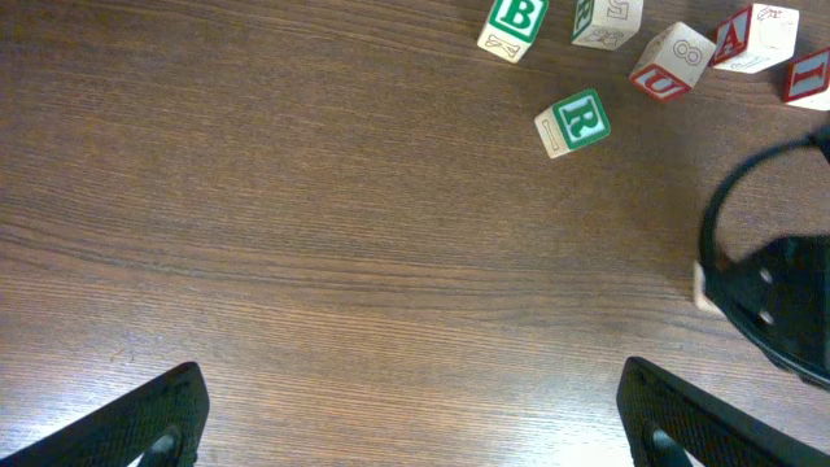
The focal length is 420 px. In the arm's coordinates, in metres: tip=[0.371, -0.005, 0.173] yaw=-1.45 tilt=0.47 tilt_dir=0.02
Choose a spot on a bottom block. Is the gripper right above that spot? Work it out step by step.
Bottom block: at (572, 123)
Spot straight below the gripper: (399, 288)
Offset right in the picture ≈ 0.102 m
Offset up in the picture ≈ 0.102 m
Picture right, in the arm's axes = (cos(yaw), sin(yaw)) = (cos(-1.45), sin(-1.45)) = (0.121, -0.993)
Picture up, in the arm's axes = (-sin(yaw), cos(yaw)) = (0.993, 0.121)
Move = offset right * picture right + offset up * picture up = 0.102 * (0.121, -0.993) + 0.102 * (0.993, 0.121) = (0.114, -0.089) m
Goal = tip + move = (0.371, -0.005) + (0.114, -0.089) = (0.485, -0.094) m
Length of the move = sqrt(0.114^2 + (-0.089)^2) = 0.145 m
Lined up (within 0.02 m)? 0.145 >= 0.02, so no
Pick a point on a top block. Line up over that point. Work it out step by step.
Top block: at (756, 34)
Spot straight below the gripper: (399, 288)
Offset right in the picture ≈ 0.218 m
Offset up in the picture ≈ 0.162 m
Picture right, in the arm's axes = (cos(yaw), sin(yaw)) = (cos(-1.45), sin(-1.45)) = (0.121, -0.993)
Picture up, in the arm's axes = (-sin(yaw), cos(yaw)) = (0.993, 0.121)
Move = offset right * picture right + offset up * picture up = 0.218 * (0.121, -0.993) + 0.162 * (0.993, 0.121) = (0.187, -0.197) m
Goal = tip + move = (0.371, -0.005) + (0.187, -0.197) = (0.558, -0.202) m
Length of the move = sqrt(0.187^2 + (-0.197)^2) = 0.272 m
Already lined up (within 0.02 m)? 0.272 >= 0.02, so no
